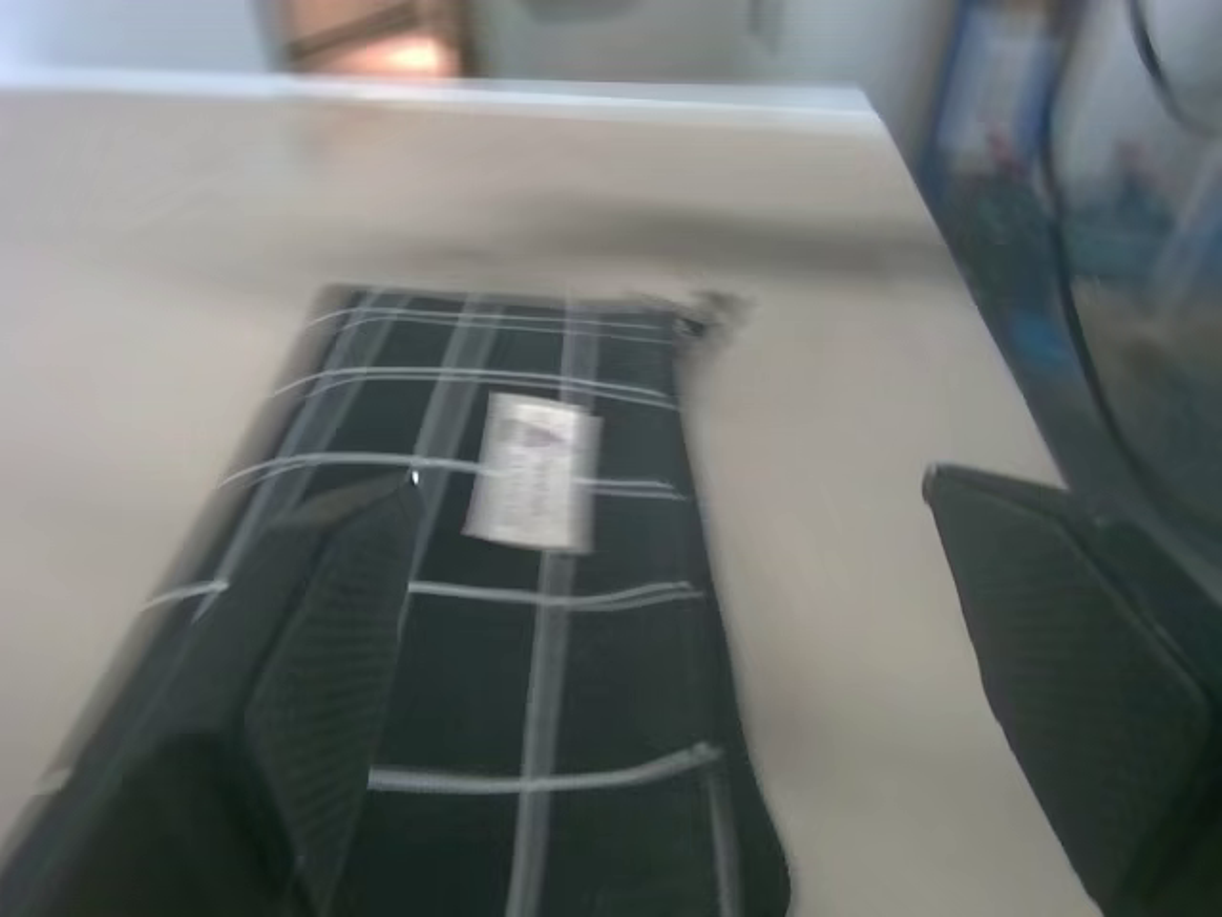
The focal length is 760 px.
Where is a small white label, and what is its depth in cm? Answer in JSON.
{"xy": [541, 444], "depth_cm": 23.6}
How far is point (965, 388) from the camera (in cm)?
30.3
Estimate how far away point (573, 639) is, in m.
0.180
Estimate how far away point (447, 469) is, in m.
0.225
